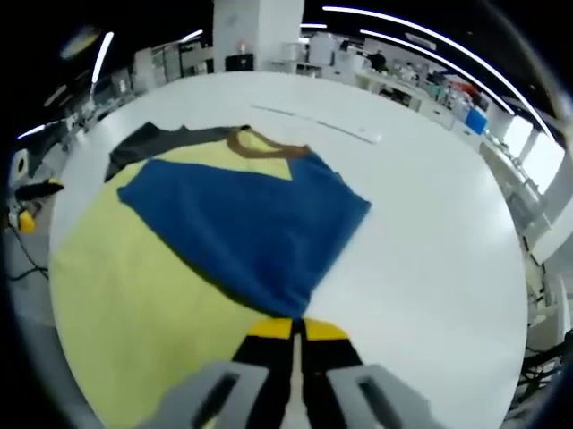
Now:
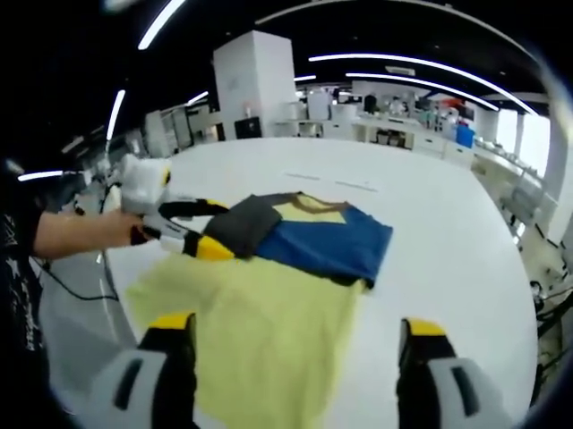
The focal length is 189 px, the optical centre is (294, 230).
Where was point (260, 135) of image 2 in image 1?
[250, 70]
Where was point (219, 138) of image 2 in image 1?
[207, 73]
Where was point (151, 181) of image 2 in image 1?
out of view
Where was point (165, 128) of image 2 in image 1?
[155, 65]
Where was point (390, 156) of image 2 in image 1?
[391, 110]
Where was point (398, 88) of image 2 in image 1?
[414, 58]
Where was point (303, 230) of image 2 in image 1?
[236, 186]
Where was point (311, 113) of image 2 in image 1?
[311, 56]
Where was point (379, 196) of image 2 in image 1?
[374, 150]
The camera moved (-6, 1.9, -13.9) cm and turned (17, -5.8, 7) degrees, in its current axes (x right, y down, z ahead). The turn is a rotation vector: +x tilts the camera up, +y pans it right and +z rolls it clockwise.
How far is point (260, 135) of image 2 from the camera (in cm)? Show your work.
Same point in image 1: (250, 70)
Lens distortion: too large to triangulate
Depth ≈ 258.9 cm
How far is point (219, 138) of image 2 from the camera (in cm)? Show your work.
Same point in image 1: (207, 73)
Lens distortion: too large to triangulate
Depth ≈ 322.7 cm
